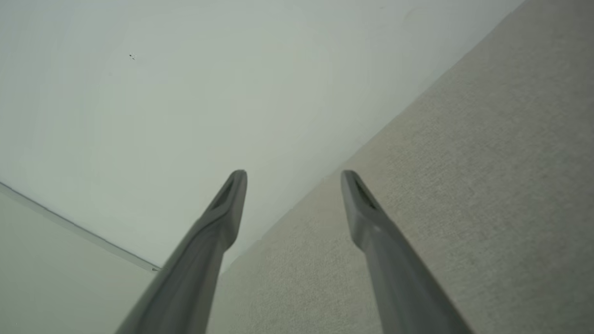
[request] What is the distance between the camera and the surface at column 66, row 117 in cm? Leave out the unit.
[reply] 68.0
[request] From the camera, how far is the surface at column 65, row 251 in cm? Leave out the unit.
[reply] 86.4
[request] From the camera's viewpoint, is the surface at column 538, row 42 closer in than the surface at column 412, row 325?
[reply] no
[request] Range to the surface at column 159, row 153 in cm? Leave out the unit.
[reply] 71.4
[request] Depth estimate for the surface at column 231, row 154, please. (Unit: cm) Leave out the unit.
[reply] 68.5
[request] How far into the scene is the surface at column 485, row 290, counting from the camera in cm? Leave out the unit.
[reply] 16.4
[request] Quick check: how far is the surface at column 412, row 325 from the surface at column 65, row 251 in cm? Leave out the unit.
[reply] 125.6
